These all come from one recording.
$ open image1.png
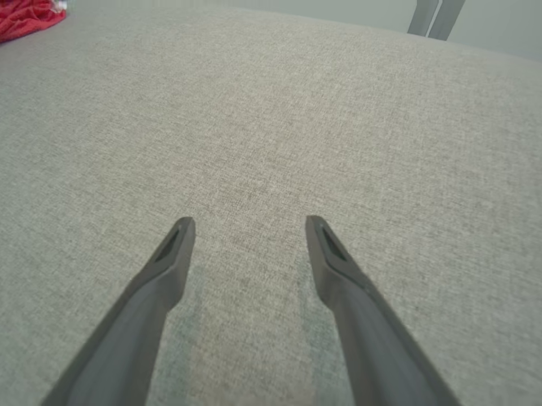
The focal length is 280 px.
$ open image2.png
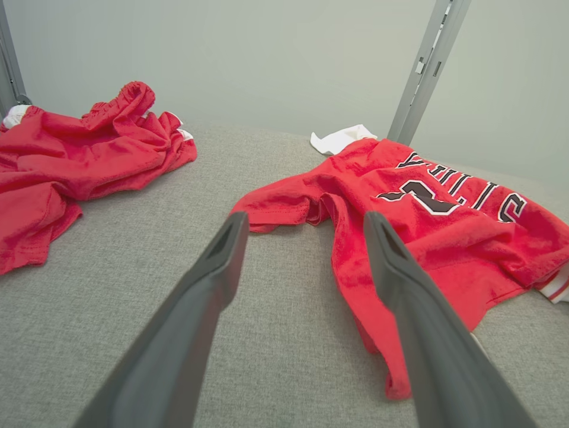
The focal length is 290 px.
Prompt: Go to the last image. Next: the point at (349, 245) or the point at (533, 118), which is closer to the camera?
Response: the point at (349, 245)

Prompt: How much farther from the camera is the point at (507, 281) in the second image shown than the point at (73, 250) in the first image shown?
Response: 124 mm

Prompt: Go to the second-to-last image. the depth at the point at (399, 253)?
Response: 132 mm

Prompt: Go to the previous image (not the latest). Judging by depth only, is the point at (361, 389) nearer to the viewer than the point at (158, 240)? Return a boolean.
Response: true

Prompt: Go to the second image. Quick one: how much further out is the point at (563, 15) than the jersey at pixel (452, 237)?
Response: 363 mm

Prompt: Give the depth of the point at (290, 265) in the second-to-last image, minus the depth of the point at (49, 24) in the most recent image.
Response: -521 mm

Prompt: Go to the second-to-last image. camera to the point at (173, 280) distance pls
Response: 79 mm

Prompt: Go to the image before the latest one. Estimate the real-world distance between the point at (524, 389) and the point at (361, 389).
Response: 82 mm

